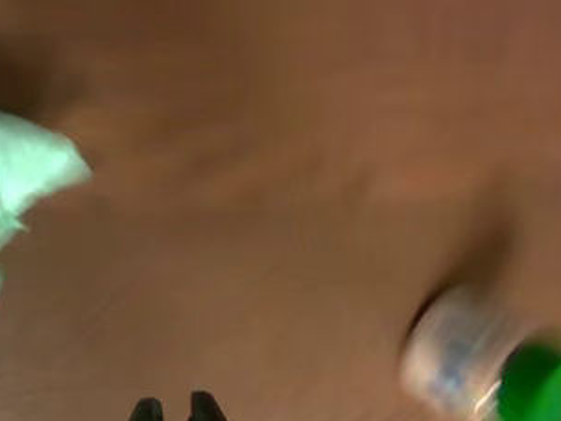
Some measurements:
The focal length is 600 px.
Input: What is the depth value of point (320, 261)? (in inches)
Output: Roughly 13 inches.
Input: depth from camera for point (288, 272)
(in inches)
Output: Roughly 13 inches.
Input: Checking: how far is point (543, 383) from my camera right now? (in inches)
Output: Roughly 13 inches.
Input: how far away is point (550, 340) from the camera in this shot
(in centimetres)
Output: Roughly 36 centimetres.
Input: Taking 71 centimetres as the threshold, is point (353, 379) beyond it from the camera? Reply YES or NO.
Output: NO.
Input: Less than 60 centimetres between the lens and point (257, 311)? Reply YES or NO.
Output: YES.
